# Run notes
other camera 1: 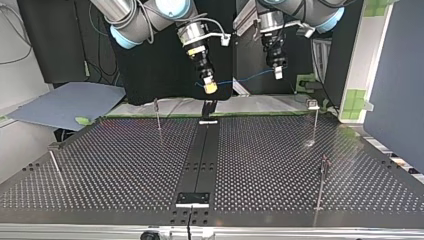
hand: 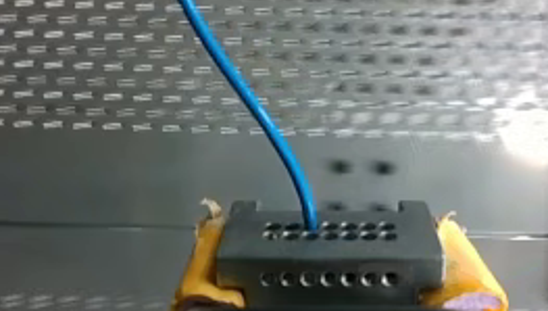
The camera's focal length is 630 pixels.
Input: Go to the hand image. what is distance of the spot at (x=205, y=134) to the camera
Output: 17.2 in
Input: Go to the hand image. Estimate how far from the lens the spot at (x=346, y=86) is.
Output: 16.8 in
